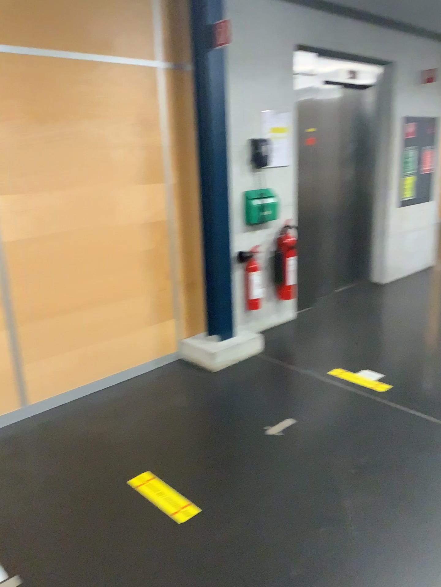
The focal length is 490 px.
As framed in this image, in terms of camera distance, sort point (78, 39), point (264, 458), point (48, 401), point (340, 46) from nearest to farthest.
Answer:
point (264, 458) < point (78, 39) < point (48, 401) < point (340, 46)

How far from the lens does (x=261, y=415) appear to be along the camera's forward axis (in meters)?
2.86

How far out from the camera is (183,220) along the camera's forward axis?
343cm

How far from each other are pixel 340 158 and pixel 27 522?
12.2 ft

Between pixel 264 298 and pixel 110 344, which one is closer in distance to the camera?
pixel 110 344

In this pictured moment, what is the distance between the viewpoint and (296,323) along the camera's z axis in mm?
4277

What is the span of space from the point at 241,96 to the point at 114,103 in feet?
3.42

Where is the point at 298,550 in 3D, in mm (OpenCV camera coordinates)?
(303, 1011, 1878)

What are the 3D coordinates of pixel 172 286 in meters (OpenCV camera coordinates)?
(-0.34, 0.00, 3.56)

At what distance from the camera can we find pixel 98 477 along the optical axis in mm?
2365

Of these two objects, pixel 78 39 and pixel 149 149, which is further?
pixel 149 149

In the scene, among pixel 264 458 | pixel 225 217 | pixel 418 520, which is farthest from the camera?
pixel 225 217

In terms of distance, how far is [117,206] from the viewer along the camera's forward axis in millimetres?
3178

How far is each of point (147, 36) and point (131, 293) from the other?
64.4 inches

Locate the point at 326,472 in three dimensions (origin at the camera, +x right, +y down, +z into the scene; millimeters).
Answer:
(507, 883, 2332)

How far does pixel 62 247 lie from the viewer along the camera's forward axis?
9.65 feet

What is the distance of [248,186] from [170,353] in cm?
143

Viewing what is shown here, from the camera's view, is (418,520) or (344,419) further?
(344,419)

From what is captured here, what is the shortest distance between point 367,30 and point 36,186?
10.3 feet

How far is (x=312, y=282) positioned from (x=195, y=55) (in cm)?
220

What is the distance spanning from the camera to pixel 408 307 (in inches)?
178

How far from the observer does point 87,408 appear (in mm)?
3049

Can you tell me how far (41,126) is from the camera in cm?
273
